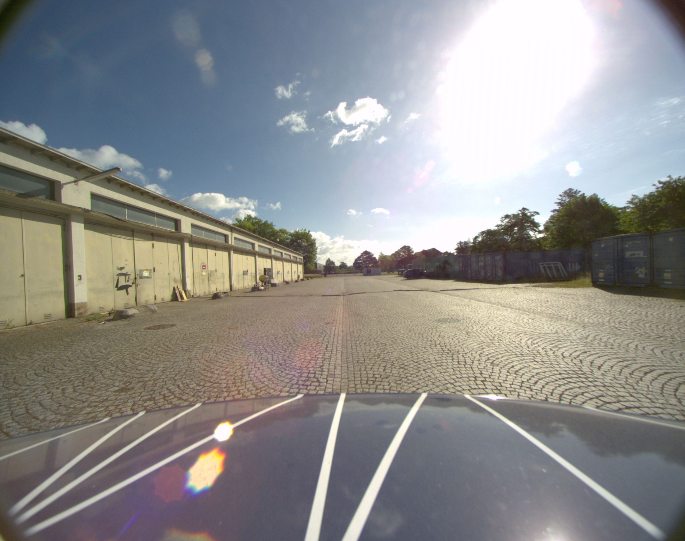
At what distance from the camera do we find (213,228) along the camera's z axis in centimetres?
1779

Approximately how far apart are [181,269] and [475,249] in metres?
57.7

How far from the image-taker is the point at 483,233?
56.3 metres

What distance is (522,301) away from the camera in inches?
404

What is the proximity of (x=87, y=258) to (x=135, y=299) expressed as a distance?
2694 mm

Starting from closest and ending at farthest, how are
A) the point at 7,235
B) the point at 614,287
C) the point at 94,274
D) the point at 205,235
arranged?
the point at 7,235 → the point at 94,274 → the point at 614,287 → the point at 205,235

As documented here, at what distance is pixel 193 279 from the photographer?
1543cm

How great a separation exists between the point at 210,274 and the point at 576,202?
177ft

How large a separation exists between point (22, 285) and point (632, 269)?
23845 millimetres

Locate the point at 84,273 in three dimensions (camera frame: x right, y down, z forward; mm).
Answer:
(-9733, 21, 9038)

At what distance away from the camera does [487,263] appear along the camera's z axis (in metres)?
22.6

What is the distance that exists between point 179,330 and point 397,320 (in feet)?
21.6

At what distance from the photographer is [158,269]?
1266cm

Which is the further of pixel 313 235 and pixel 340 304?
pixel 313 235

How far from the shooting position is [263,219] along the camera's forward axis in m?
68.5

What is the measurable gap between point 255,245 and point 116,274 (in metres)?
16.2

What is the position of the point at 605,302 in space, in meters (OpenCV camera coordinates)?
(9.82, 1.09, 9.04)

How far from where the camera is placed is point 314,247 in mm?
60979

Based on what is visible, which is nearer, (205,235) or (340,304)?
(340,304)

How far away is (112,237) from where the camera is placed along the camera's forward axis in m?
10.2

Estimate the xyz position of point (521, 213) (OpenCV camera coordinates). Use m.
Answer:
(37.36, -12.60, 50.55)

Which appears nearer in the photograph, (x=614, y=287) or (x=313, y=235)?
(x=614, y=287)

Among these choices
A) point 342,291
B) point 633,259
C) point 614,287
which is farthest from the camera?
point 342,291
